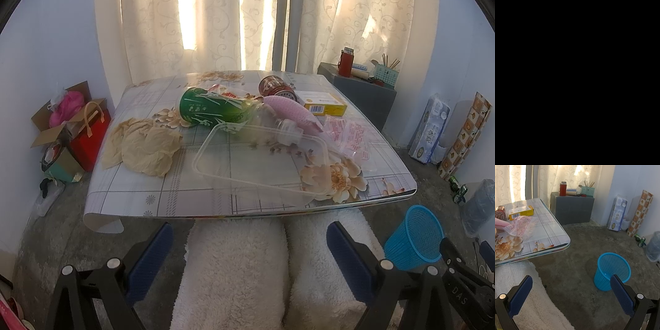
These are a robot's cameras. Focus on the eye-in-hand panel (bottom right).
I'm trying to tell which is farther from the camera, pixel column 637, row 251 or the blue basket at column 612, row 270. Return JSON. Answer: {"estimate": "pixel column 637, row 251"}
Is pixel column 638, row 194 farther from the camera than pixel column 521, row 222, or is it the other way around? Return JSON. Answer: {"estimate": "pixel column 638, row 194"}
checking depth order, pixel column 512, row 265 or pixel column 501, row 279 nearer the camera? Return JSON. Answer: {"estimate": "pixel column 501, row 279"}
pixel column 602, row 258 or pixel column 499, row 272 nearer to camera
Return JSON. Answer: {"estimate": "pixel column 499, row 272"}
